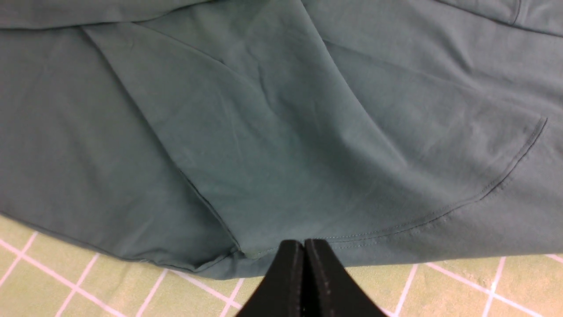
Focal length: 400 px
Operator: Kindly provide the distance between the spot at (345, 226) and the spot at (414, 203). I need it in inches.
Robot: Approximately 2.0 in.
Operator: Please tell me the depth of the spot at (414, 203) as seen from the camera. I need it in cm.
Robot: Approximately 27.5 cm.
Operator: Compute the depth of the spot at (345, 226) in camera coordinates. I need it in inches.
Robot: I'd estimate 10.7 in.
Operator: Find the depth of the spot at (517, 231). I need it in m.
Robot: Approximately 0.263 m.
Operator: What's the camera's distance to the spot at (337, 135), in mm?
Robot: 296 mm, roughly.
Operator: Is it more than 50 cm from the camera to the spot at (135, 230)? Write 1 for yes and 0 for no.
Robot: 0
